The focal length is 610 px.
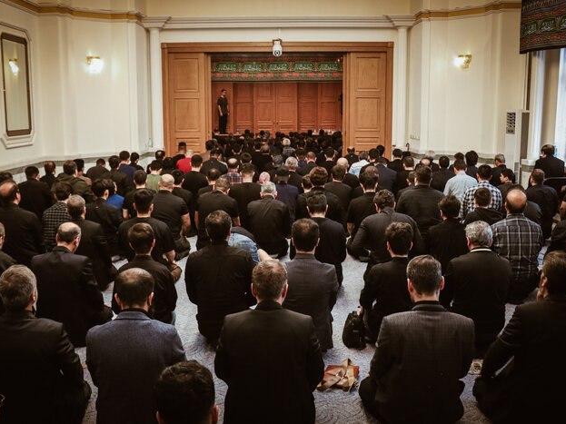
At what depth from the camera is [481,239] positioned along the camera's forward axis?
185 inches

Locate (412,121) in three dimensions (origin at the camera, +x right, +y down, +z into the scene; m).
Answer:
(2.95, -2.06, 13.91)

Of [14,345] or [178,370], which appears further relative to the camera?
[14,345]

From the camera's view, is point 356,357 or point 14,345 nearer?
point 14,345

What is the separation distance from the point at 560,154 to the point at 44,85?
381 inches

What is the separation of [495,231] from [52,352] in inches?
165

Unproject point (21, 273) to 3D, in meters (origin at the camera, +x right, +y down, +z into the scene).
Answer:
(-1.45, 0.34, 3.35)

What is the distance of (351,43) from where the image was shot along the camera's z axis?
14.0 m

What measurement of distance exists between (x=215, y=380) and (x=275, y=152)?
763 centimetres

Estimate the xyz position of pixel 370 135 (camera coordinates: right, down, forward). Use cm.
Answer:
(209, -183, 1465)

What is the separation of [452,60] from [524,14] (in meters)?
1.93

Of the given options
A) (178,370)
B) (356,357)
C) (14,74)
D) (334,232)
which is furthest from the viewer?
(14,74)

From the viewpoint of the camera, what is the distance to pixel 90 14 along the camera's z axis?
12.3 metres

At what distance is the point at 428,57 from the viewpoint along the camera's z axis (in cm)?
1285

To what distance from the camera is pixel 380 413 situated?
3586 millimetres

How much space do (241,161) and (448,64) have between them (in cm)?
545

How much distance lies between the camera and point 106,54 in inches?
497

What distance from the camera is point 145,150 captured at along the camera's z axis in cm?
1382

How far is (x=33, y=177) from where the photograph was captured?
8116mm

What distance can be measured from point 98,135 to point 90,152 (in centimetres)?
42

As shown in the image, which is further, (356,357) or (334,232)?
(334,232)

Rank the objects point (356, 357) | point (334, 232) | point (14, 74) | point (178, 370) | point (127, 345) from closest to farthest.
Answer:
point (178, 370)
point (127, 345)
point (356, 357)
point (334, 232)
point (14, 74)

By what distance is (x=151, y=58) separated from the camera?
13.8 meters
